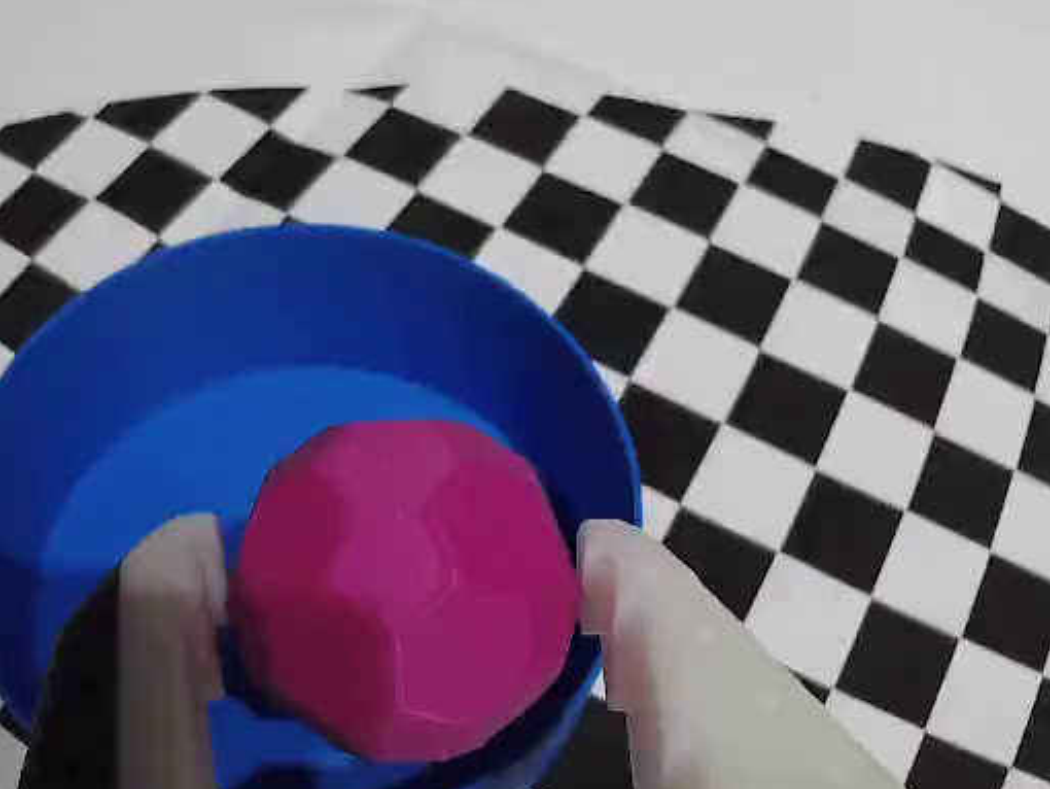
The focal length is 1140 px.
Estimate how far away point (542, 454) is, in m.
0.19
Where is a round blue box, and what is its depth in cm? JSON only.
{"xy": [108, 373], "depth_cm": 19.1}
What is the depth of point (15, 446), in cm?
17.2
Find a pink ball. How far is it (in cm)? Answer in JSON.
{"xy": [408, 588], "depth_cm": 10.8}
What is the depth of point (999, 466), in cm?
20.6
